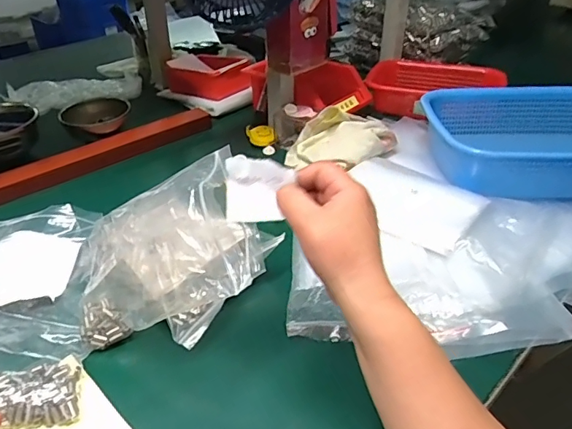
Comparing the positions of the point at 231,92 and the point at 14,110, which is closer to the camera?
the point at 14,110

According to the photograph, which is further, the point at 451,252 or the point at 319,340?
the point at 451,252

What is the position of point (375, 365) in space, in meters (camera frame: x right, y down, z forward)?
(0.060, 0.102, 0.335)

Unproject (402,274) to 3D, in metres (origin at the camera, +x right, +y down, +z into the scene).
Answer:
(0.115, 0.059, 0.486)

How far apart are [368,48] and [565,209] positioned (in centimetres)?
54.4

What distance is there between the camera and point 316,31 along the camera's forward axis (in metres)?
0.642

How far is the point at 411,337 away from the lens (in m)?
0.335

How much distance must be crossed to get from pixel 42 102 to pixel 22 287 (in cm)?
46.7

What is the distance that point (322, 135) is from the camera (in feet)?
2.326

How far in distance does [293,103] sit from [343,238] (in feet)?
1.374

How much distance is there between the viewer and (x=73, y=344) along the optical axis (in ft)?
1.404

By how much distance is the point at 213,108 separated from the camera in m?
0.809

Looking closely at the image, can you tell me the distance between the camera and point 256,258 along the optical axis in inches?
15.72

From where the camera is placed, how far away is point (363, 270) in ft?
1.114

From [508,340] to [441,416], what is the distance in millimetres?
149

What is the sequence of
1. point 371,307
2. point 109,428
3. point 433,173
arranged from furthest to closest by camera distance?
point 433,173 > point 109,428 > point 371,307

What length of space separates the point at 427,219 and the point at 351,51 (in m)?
0.579

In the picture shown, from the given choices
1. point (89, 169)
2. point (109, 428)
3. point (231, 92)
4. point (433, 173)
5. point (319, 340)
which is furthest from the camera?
point (231, 92)

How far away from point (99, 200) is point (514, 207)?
0.598 metres

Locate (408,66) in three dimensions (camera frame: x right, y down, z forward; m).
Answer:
(0.236, -0.285, 0.925)

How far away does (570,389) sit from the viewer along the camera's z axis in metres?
1.367

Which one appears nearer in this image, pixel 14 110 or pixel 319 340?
pixel 319 340

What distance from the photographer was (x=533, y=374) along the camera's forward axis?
1412 mm
